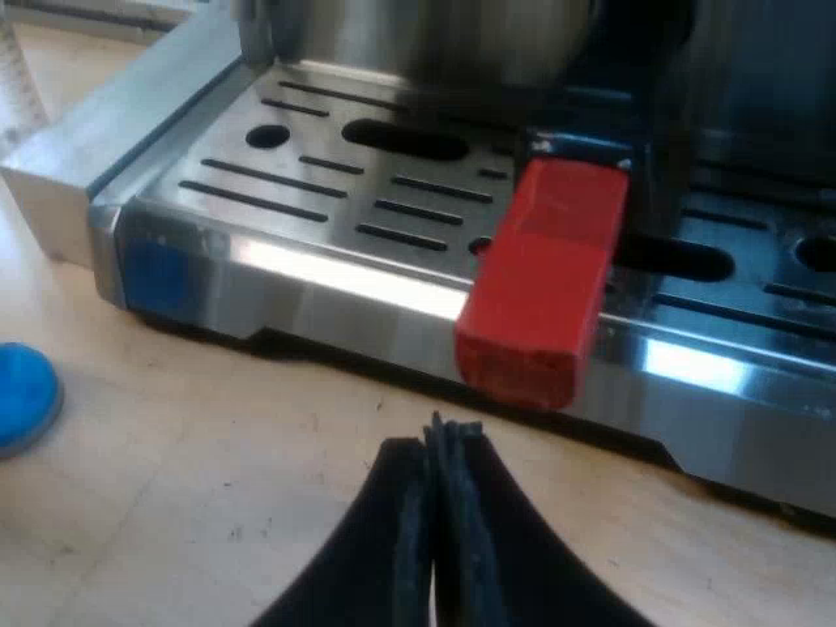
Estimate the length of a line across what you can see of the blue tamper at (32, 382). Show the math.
Physical span ≈ 3.7 cm
Endpoints: (32, 348), (32, 444)
Span in pixels = 444 - 348 = 96 px
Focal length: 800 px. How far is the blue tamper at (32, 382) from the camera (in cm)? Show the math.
Distance from the camera = focal length * physical span / span in pixels = 800 * 3.7 / 96 = 30.8 cm
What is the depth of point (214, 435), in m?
0.303
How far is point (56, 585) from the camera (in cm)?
26.4
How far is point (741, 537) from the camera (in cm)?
26.2
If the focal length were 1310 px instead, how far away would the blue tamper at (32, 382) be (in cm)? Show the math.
Distance from the camera = focal length * physical span / span in pixels = 1310 * 3.7 / 96 = 50.5 cm
